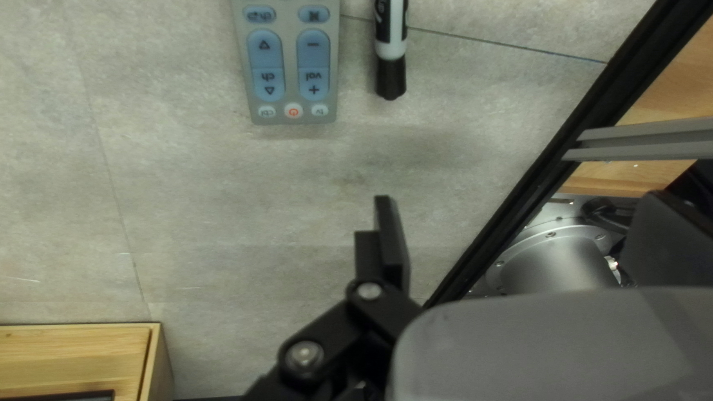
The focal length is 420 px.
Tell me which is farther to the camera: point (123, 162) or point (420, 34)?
point (123, 162)

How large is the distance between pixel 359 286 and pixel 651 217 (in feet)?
0.339

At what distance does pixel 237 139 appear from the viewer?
0.871 feet

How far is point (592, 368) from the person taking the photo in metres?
0.067

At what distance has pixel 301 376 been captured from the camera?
3.57 inches

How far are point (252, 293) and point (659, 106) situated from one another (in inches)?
14.61

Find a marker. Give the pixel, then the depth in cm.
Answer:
(391, 51), 21.3 cm

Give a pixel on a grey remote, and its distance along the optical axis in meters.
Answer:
(290,74), 0.210 meters

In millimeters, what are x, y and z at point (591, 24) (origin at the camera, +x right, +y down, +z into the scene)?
(130, -97, 231)

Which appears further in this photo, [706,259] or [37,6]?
[37,6]

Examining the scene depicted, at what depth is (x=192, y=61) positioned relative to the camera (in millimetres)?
222

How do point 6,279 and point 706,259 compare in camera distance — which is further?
point 6,279

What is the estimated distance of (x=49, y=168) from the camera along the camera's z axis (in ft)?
0.872

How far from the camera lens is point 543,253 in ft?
1.263

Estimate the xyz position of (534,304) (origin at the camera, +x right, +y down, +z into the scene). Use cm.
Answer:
(3.4, 2.0, 8.0)

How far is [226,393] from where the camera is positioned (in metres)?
0.631

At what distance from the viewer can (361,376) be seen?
0.348ft

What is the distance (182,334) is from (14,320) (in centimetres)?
15.2

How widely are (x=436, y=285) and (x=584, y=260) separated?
5.76 inches
